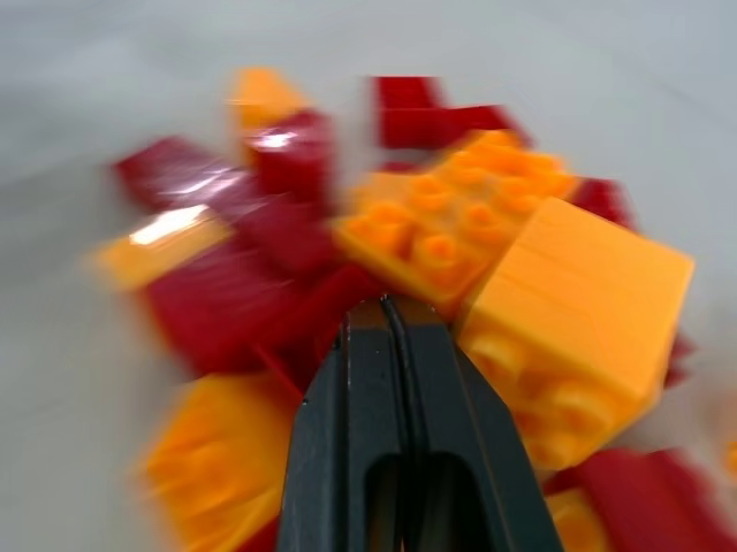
nearer the camera? the spot at (656, 361) or the spot at (259, 261)
spot at (656, 361)

What's the 3D distance the spot at (369, 229) to the spot at (656, 361), in m? Digits only.
0.064

Is the spot at (526, 413) less than 0.04 m from the camera?
no

Let me know the depth of the spot at (466, 215). [m] Digits only.
0.108

The spot at (449, 353) is less than 0.098 m from camera, true?
yes

Need depth of the spot at (369, 229) from the camera. [m] Digits only.
0.107

What's the spatial distance between the spot at (561, 270) and the spot at (259, 261), in m? Digits only.
0.071

